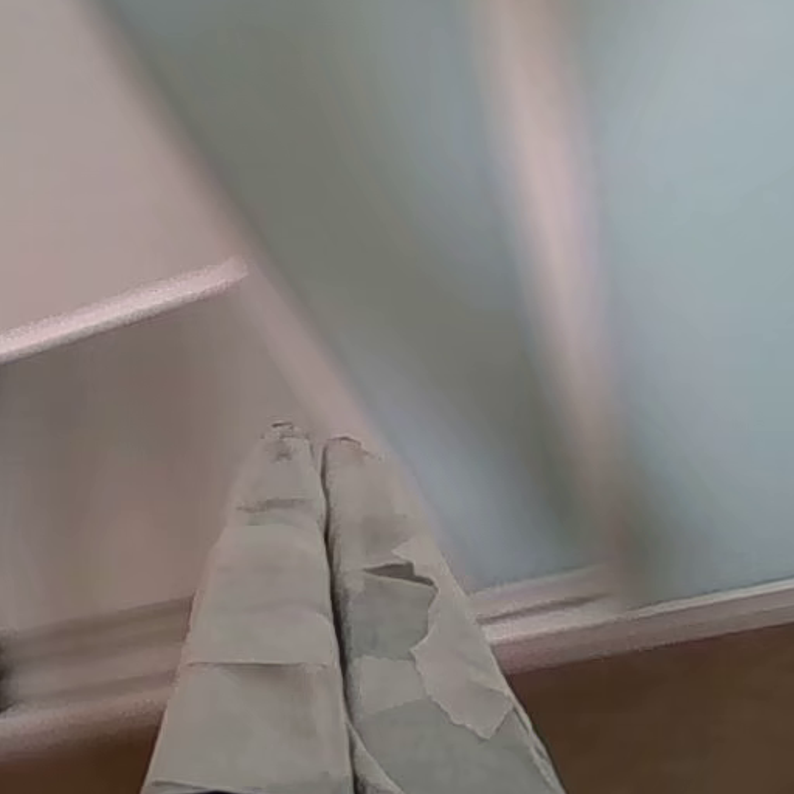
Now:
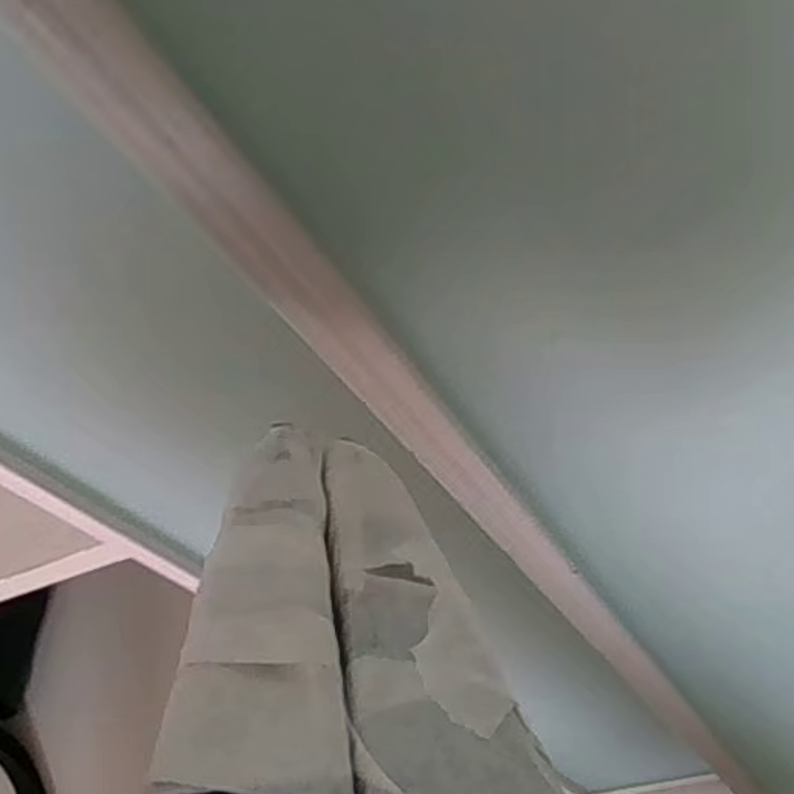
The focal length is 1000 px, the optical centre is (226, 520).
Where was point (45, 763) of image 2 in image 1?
out of view
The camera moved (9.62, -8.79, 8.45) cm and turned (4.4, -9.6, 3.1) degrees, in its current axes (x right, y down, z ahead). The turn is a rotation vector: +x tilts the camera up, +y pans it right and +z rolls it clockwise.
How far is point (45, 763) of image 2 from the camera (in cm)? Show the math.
Match in image 1: out of view, so can't triangulate
Depth ≈ 102.2 cm
